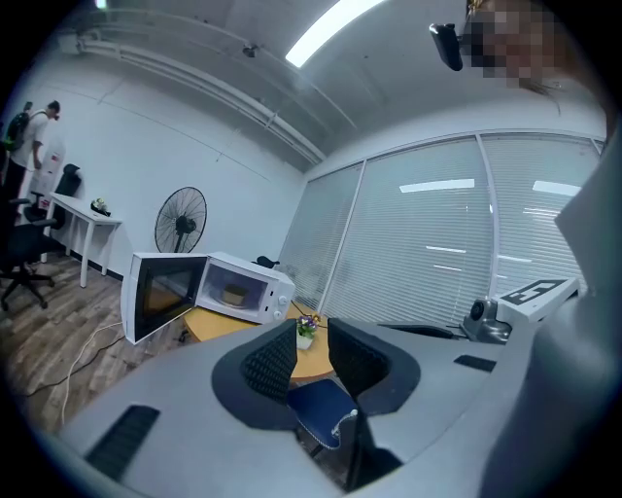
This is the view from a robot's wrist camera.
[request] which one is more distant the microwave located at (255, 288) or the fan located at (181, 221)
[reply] The fan sits farther back.
